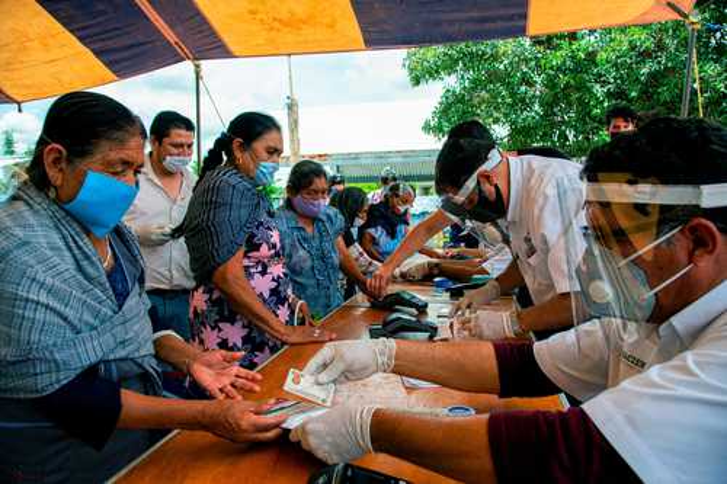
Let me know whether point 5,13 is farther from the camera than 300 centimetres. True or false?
False
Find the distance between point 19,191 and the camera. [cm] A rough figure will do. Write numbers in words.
One hundred five centimetres
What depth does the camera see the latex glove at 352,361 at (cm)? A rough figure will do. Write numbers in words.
One hundred twenty centimetres
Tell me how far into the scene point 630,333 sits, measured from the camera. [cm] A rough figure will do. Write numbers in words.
Ninety-eight centimetres
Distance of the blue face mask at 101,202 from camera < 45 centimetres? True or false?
False
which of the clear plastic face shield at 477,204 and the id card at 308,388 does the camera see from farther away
The clear plastic face shield
